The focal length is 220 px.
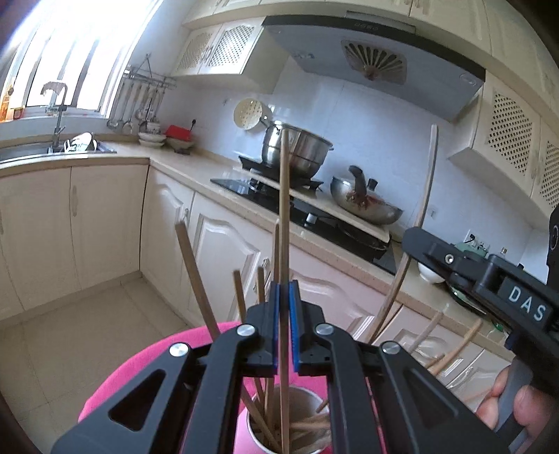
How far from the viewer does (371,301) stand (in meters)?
0.546

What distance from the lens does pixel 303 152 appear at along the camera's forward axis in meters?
0.787

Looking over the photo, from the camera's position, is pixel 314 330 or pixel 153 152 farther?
pixel 153 152

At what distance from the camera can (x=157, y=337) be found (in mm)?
873

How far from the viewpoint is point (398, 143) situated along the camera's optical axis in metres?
0.893

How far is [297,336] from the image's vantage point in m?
0.076

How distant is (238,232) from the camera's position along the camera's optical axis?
0.712m

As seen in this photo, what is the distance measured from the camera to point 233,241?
0.731 m

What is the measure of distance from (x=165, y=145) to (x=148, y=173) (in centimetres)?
52.7

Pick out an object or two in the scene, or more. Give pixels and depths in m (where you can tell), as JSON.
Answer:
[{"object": "cup", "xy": [253, 435]}, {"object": "pale wooden chopstick", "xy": [285, 210], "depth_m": 0.125}]

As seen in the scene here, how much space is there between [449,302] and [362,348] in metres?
0.739

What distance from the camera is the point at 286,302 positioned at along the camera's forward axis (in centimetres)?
11.2

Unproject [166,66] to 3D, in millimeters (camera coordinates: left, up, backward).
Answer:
(816, 1202, -1019)

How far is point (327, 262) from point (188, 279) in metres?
0.647

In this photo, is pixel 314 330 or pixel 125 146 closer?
pixel 314 330

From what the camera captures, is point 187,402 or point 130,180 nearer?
point 187,402

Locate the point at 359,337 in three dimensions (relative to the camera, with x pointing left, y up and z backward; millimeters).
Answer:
(-245, -321, -583)

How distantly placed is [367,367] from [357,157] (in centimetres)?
109.9
